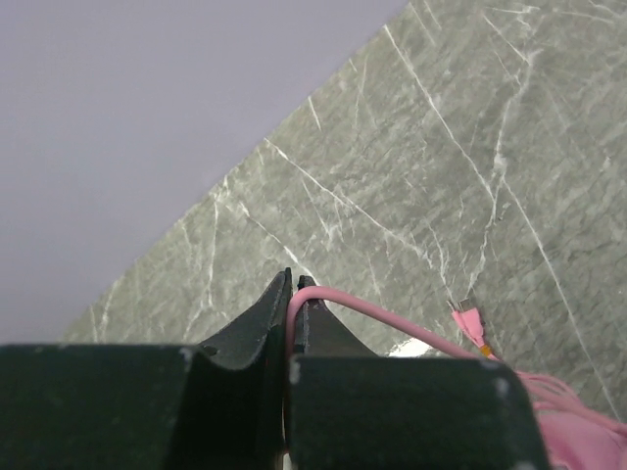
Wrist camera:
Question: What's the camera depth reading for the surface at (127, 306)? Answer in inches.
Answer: 24.7

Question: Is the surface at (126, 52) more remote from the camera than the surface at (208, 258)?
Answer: No

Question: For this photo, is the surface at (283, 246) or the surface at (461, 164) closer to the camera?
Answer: surface at (461, 164)

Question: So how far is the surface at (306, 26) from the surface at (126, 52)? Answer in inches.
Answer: 8.9

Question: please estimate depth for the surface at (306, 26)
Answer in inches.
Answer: 19.5

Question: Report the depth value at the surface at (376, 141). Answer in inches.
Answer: 20.5

